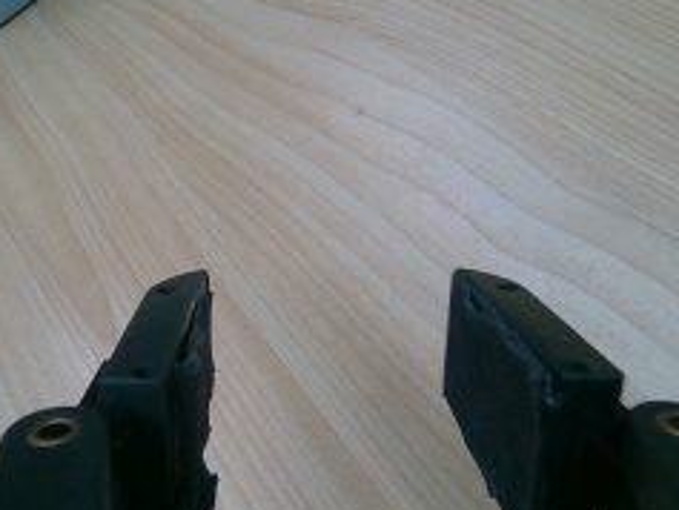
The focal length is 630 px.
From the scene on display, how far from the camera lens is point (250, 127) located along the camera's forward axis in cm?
22.4

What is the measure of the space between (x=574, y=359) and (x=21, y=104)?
256mm

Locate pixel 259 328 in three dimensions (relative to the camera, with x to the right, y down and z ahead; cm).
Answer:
(-2.5, 2.2, 18.6)

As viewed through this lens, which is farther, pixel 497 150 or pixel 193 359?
pixel 497 150

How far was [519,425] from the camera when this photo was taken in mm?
79

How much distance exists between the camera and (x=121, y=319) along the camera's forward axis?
196 mm

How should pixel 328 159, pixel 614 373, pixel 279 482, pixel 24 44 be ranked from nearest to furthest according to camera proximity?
pixel 614 373 < pixel 279 482 < pixel 328 159 < pixel 24 44

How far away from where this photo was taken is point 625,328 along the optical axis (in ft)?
0.551

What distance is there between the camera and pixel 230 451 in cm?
16.9

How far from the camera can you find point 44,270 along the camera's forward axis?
211mm

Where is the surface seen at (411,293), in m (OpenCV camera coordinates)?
(0.020, 0.011, 0.183)

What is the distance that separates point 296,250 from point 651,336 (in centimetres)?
10.0

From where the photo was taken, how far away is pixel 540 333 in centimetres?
8.2

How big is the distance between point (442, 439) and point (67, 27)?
0.789 feet

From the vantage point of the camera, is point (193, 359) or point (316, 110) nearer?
point (193, 359)

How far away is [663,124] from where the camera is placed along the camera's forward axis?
0.638 ft

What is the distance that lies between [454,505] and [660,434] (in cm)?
9.5

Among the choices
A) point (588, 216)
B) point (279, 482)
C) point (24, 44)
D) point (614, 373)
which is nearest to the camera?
point (614, 373)

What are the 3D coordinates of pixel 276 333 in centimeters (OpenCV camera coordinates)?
(-1.9, 2.3, 18.4)

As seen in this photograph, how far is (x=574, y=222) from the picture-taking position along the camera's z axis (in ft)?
0.606

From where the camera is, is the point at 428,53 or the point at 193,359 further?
the point at 428,53

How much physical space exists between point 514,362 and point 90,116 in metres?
0.216

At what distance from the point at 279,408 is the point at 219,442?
19 mm
